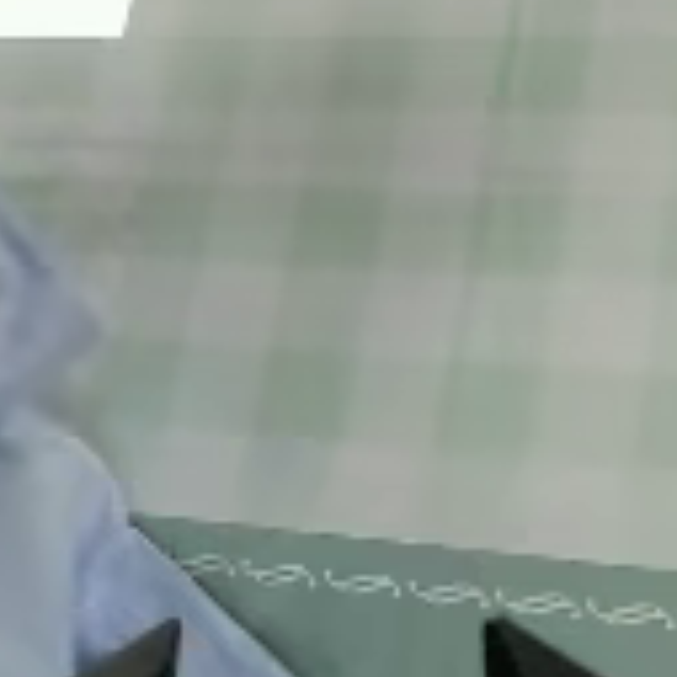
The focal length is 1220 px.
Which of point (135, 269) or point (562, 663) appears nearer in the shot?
point (562, 663)

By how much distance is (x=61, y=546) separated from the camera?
50.8cm

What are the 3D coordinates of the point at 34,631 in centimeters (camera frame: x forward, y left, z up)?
(49.2, 12.4, -12.0)

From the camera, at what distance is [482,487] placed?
1.613 ft

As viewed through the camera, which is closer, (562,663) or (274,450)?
(562,663)

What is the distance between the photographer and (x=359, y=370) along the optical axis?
1.719 feet

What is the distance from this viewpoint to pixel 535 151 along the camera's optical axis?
53.9cm

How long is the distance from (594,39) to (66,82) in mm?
255

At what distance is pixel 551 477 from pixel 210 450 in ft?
0.480

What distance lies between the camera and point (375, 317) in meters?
0.532

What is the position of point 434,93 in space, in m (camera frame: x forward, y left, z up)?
(0.558, -0.043, 0.110)

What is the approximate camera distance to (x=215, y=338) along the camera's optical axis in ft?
1.790

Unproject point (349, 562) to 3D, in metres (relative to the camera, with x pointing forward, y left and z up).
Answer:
(0.491, -0.004, -0.091)

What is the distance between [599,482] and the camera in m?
0.482

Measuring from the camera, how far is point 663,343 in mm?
498

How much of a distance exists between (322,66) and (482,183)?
98 millimetres

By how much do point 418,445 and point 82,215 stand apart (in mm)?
201

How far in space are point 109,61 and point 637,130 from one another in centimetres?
25.7

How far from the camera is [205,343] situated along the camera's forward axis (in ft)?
1.791

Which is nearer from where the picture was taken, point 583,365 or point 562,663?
point 562,663

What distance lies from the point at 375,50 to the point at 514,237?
4.55 inches
